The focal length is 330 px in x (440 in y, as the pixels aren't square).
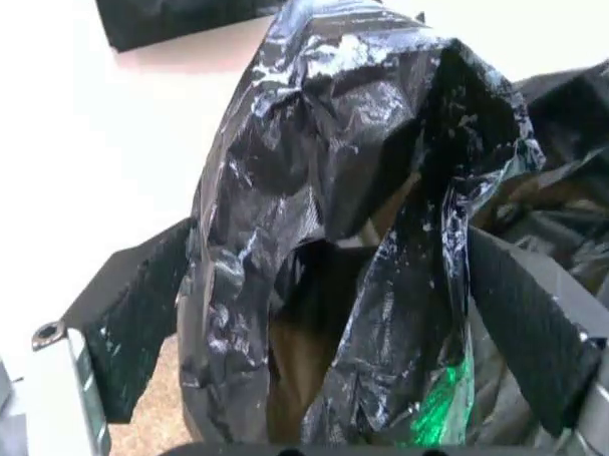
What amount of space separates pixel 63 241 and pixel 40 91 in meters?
0.173

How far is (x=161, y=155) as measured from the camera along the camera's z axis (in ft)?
1.779

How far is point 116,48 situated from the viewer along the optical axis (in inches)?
18.25

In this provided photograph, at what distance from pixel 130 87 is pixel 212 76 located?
0.418 feet

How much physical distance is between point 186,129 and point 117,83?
112 millimetres

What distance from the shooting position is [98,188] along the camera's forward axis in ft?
1.672

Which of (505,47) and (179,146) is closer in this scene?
(179,146)

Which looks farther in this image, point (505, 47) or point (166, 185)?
point (505, 47)

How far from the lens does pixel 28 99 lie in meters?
0.435

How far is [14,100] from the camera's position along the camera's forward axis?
0.428 metres

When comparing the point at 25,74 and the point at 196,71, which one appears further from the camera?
the point at 196,71

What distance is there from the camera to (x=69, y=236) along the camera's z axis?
507 mm

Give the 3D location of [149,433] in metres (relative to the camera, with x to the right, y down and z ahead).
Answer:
(-0.242, 0.242, 0.498)

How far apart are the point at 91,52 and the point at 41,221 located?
0.686 ft

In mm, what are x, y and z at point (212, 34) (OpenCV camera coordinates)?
(-152, -239, 528)

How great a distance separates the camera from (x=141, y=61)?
0.489 metres

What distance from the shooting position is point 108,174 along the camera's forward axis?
1.675 feet

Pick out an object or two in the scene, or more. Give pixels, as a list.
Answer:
- crinkled black film (358, 218)
